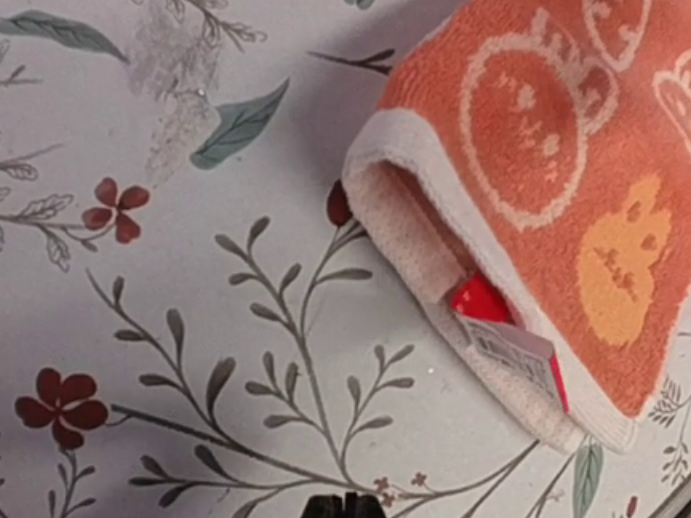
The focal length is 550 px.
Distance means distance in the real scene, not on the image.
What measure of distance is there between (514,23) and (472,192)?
0.160ft

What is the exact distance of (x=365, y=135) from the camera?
0.109 meters

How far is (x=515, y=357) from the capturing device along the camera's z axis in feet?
0.432

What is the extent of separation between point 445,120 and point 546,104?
3.7 cm

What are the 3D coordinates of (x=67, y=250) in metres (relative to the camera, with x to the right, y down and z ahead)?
(-0.061, -0.002, 0.110)

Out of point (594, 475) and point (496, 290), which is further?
point (594, 475)

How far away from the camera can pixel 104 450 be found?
0.360ft

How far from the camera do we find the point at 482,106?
0.394ft

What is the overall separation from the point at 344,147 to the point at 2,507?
122 mm

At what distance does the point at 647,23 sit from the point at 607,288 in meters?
0.105

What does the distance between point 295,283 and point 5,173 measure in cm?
7.3

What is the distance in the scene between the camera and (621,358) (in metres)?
0.149

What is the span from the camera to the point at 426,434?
0.459 ft

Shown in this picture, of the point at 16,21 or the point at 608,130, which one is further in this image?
the point at 608,130

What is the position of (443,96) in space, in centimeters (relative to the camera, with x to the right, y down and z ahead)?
(2.1, -3.5, 11.4)

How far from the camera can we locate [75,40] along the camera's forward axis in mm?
112

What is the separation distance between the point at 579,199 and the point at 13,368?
15.0cm

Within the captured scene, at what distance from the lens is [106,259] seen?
113mm

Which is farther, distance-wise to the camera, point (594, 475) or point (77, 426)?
point (594, 475)

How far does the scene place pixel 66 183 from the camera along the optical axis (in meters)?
0.111

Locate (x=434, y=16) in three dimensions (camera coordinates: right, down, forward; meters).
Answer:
(0.027, -0.072, 0.150)
